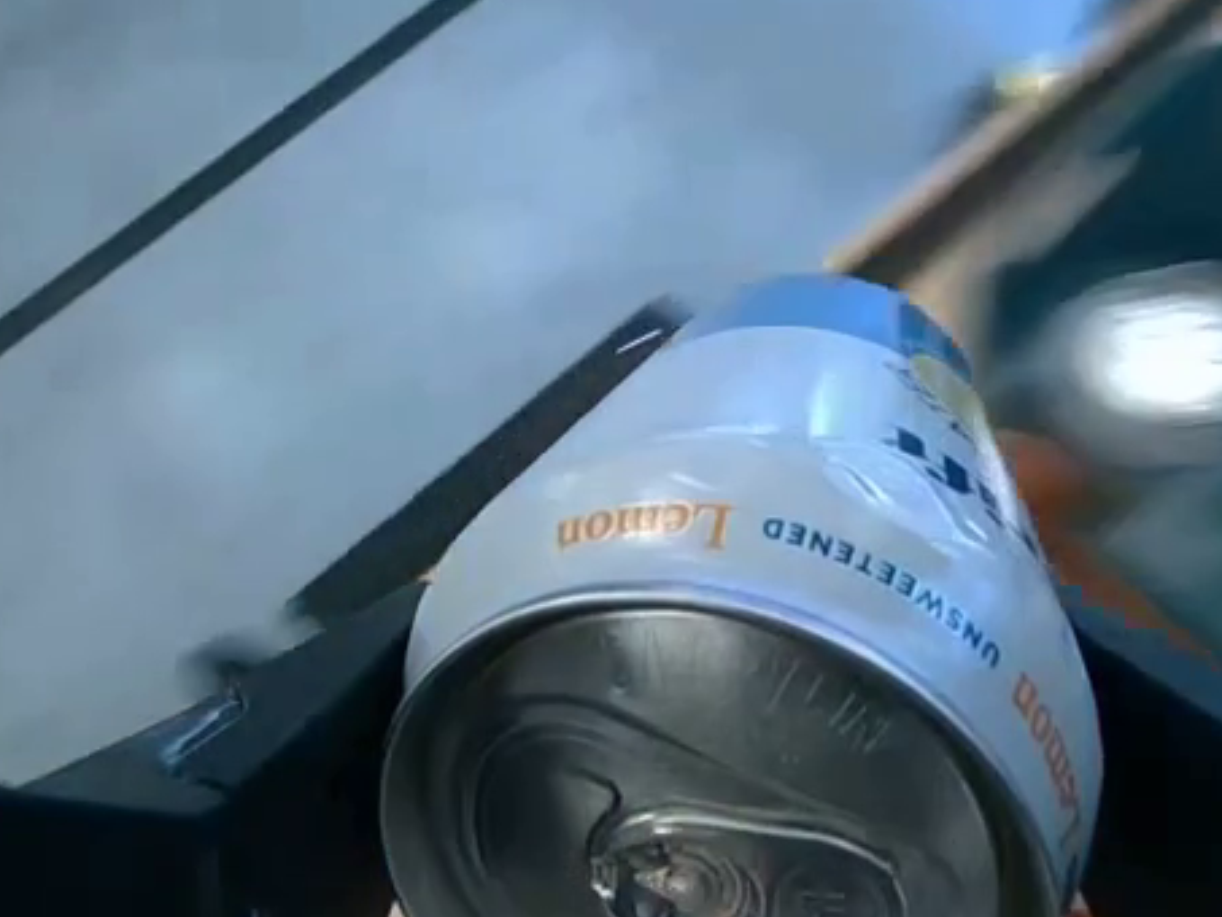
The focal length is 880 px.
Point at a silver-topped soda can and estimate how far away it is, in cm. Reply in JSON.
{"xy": [748, 726], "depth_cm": 6.8}
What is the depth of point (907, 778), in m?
0.066
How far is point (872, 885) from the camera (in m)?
0.069
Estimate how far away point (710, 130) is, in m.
1.503
